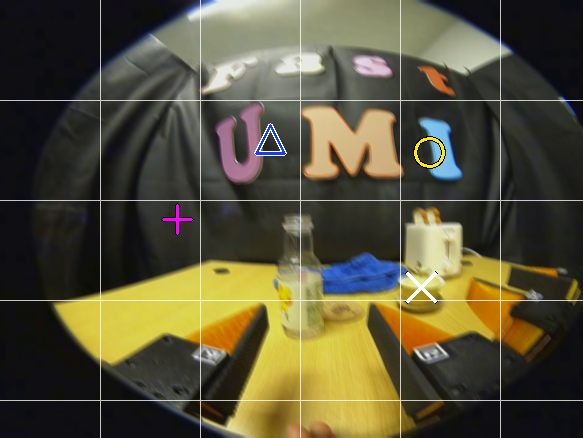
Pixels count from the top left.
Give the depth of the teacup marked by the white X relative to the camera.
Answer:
0.253 m
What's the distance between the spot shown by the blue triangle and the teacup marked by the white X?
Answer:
0.661 m
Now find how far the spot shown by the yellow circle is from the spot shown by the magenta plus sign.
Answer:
1.025 m
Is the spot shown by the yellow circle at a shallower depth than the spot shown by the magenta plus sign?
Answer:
yes
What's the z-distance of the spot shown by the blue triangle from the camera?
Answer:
0.636 m
